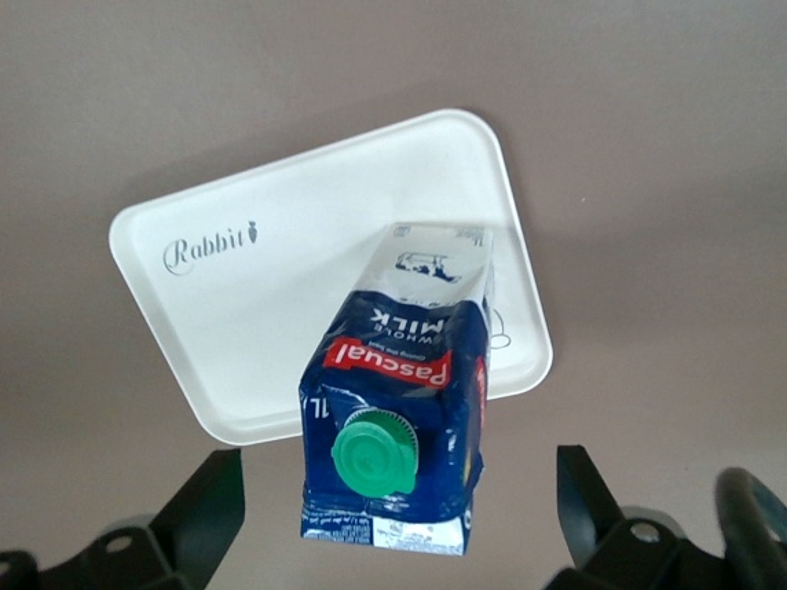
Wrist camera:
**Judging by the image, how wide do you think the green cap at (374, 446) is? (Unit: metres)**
Probably around 0.033 m.

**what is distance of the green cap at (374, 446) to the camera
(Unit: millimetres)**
198 mm, roughly.

